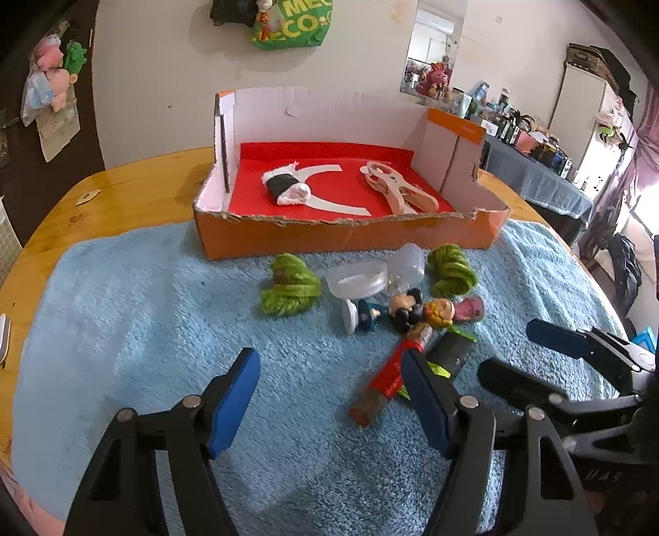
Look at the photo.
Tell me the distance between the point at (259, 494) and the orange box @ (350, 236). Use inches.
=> 6.4 inches
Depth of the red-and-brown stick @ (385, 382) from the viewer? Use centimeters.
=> 12.0 centimeters
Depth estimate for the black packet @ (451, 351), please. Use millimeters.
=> 135 millimeters
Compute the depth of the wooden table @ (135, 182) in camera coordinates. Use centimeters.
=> 28.0 centimeters
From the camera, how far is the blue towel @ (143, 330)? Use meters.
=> 0.130 meters
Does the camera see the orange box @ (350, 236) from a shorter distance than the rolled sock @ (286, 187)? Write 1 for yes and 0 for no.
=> 1
